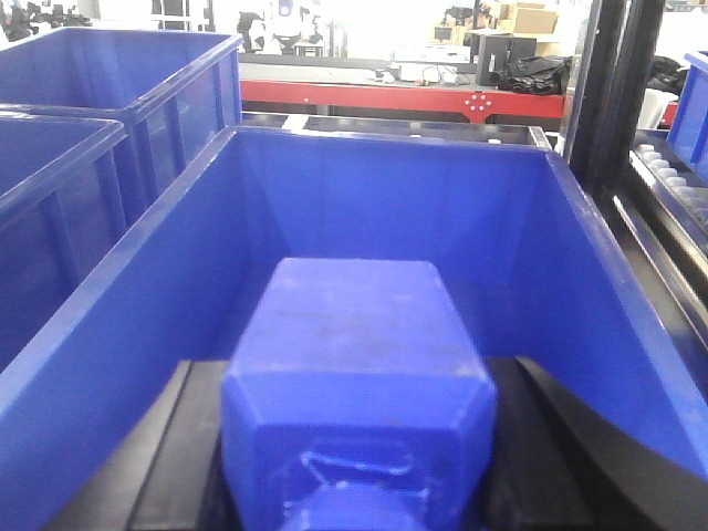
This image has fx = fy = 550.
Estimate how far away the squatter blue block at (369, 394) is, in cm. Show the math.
Physical size ~ 3.8 cm
Opposite edges: (224, 394), (495, 394)
Size in pixels = 495 - 224 = 271 px
Depth = focal length * physical size / size in pixels = 550 * 3.8 / 271 = 7.7 cm
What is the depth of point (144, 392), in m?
0.40
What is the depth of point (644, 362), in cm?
31.4
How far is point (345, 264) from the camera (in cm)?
11.3
